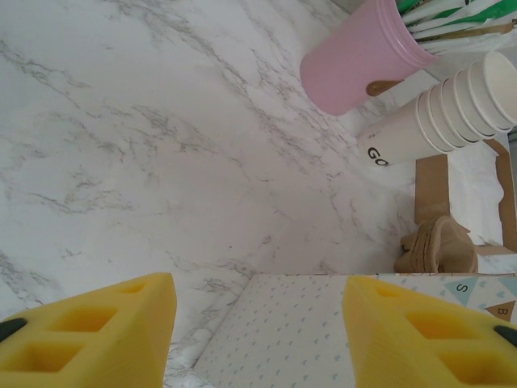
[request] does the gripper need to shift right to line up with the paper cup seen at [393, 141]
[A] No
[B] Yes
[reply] [B]
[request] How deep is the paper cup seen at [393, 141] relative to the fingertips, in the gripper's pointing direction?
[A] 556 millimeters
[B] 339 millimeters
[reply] [B]
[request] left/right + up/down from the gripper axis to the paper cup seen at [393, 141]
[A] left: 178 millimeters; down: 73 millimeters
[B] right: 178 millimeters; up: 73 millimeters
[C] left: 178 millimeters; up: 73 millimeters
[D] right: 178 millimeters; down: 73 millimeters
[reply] [D]
